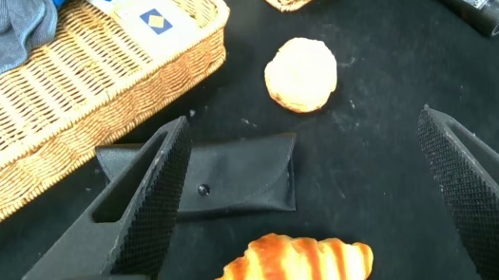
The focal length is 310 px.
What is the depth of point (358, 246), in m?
0.268
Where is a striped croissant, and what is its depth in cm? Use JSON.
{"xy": [300, 268], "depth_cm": 23.0}
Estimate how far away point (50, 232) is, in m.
0.252
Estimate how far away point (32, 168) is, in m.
0.232
